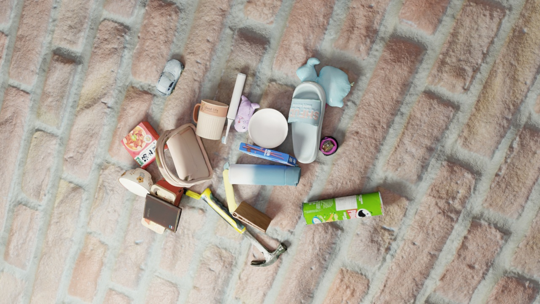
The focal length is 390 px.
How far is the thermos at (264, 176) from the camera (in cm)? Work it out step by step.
Edges: (228, 173), (300, 175)
True size parallel to the image plane: about 22.3 cm
Size in the image = sqrt((300 - 228)^2 + (175 - 173)^2) = 72 px
Distance from the camera = focal length * true size / size in the image = 390 * 22.3 / 72 = 120.8 cm
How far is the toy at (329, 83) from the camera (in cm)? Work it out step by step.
Edges: (299, 67), (342, 106)
True size parallel to the image plane: about 16.9 cm
Size in the image = sqrt((342 - 299)^2 + (106 - 67)^2) = 58 px
Distance from the camera = focal length * true size / size in the image = 390 * 16.9 / 58 = 113.6 cm
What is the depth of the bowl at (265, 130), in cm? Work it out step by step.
Edges: (268, 108), (268, 148)
True size parallel to the image plane: about 12.2 cm
Size in the image = 148 - 108 = 40 px
Distance from the camera = focal length * true size / size in the image = 390 * 12.2 / 40 = 119.0 cm
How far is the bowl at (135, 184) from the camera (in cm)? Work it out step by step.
Edges: (120, 176), (149, 192)
True size parallel to the image plane: about 11.0 cm
Size in the image = sqrt((149 - 120)^2 + (192 - 176)^2) = 33 px
Distance from the camera = focal length * true size / size in the image = 390 * 11.0 / 33 = 130.0 cm
